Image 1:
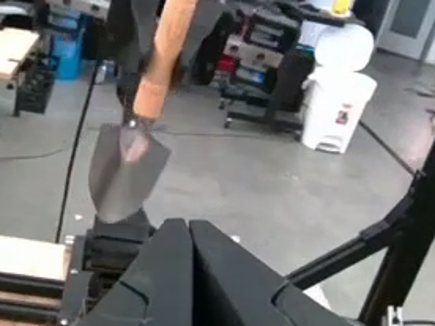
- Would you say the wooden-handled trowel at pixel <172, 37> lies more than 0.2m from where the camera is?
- yes
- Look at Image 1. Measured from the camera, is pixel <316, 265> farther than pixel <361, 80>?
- no
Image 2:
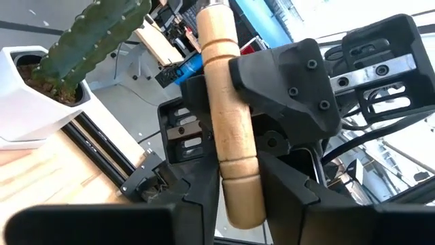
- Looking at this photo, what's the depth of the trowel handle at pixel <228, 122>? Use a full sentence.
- In this image, the depth of the trowel handle at pixel <228, 122> is roughly 0.09m.
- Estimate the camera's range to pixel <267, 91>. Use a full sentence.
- Relative to the camera, pixel <267, 91> sits at a depth of 0.09m.
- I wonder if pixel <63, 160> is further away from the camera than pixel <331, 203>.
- yes
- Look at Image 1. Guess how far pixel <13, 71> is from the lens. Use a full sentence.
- Measured from the camera, pixel <13, 71> is 1.82m away.
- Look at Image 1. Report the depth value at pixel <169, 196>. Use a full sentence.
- Pixel <169, 196> has a depth from the camera of 2.88m.
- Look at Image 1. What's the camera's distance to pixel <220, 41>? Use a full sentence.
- Pixel <220, 41> sits 0.35m from the camera.
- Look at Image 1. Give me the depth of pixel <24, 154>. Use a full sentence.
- The estimated depth of pixel <24, 154> from the camera is 2.83m.
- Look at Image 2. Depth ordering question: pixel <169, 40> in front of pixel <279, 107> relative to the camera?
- no
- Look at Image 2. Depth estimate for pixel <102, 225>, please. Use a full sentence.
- The photo places pixel <102, 225> at a depth of 0.04m.
